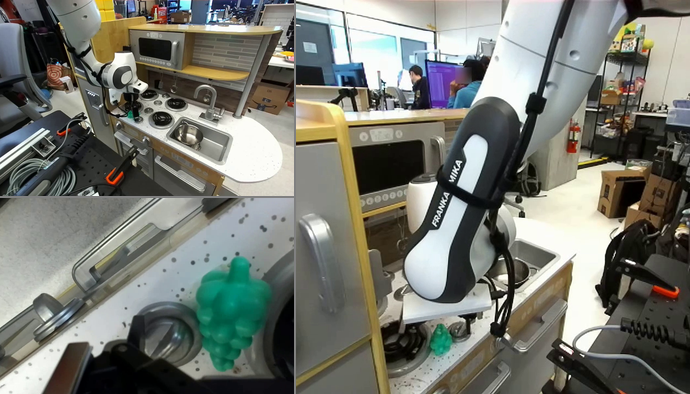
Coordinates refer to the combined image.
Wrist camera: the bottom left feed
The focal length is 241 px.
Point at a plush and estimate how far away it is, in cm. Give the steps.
Pixel: (231, 309)
Opposite edges: (198, 287), (255, 333)
Span in the image = sqrt((255 - 198)^2 + (333 - 287)^2) = 73 px
Real span ≈ 4.1 cm
Distance from the camera = focal length * real span / span in the image = 241 * 4.1 / 73 = 13.5 cm
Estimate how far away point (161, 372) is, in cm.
8.7
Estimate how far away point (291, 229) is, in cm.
14.2
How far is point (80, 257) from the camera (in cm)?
74.1
